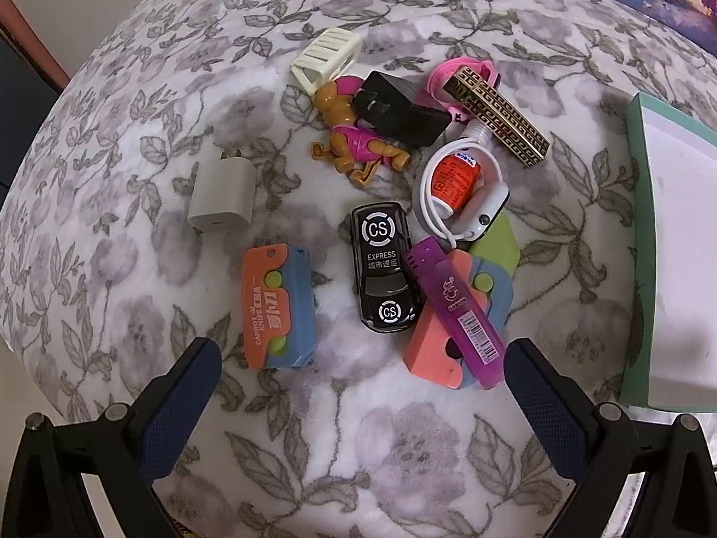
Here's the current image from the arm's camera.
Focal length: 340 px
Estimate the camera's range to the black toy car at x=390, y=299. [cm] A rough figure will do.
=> The camera is 17 cm from the black toy car at x=390, y=299.
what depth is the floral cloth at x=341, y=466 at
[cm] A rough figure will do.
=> About 16 cm from the camera.
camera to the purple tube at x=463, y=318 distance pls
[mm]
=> Roughly 149 mm from the viewpoint.
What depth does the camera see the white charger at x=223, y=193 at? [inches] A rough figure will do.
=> About 8 in from the camera.
